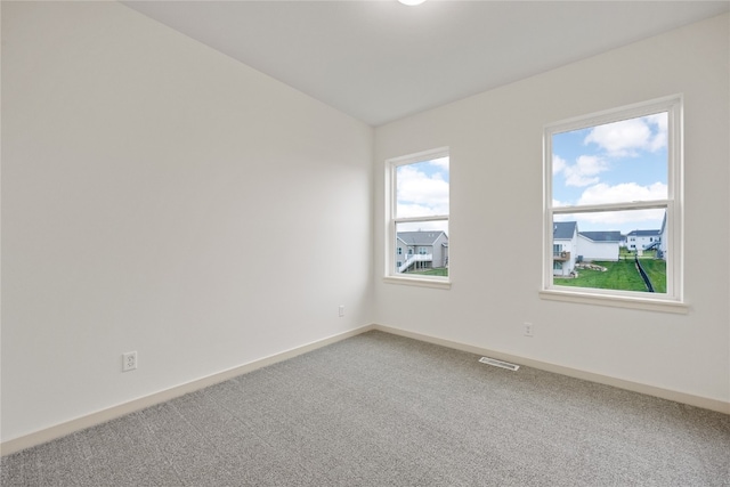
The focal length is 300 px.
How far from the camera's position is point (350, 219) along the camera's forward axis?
3.65 m

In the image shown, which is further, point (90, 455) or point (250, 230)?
point (250, 230)

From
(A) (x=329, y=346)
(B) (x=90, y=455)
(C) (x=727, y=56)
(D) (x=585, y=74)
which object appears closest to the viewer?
(B) (x=90, y=455)

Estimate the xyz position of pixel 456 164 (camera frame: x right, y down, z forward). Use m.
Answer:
(0.98, -0.84, 3.24)

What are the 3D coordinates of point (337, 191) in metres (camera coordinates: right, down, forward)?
(-0.32, -0.60, 3.47)

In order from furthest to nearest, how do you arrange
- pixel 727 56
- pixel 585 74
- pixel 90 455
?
pixel 585 74, pixel 727 56, pixel 90 455

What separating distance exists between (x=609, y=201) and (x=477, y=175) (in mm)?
1109

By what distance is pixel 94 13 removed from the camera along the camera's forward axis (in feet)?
6.14

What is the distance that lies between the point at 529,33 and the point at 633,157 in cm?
127

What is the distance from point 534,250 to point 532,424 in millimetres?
1460

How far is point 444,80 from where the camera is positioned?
9.26 ft

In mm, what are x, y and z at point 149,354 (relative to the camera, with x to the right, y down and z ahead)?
(-1493, 768, 2105)

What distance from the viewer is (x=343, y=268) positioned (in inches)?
141

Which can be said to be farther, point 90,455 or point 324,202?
point 324,202

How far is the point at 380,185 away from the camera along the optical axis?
393cm

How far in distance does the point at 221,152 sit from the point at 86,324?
58.6 inches

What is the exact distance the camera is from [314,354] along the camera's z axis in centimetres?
307

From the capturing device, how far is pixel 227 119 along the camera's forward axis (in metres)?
2.51

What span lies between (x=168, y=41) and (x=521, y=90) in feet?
9.62

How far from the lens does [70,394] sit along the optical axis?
1.80 m

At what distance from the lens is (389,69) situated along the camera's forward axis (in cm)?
265

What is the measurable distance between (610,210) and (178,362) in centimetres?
360
